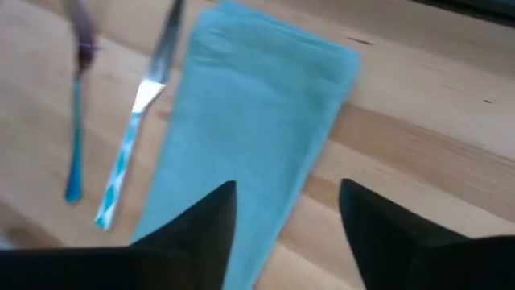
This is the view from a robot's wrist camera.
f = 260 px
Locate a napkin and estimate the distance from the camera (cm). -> x=250, y=121, 19.1 cm
